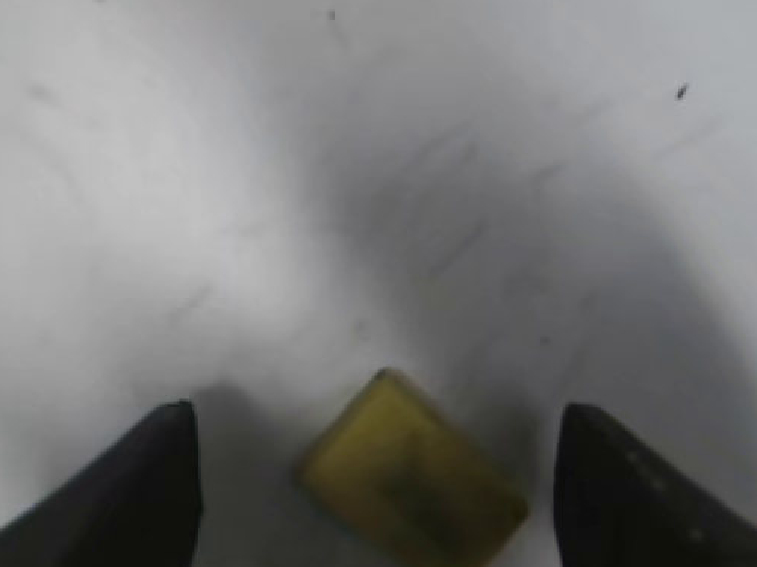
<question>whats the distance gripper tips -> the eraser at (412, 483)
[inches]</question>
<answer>0.2</answer>
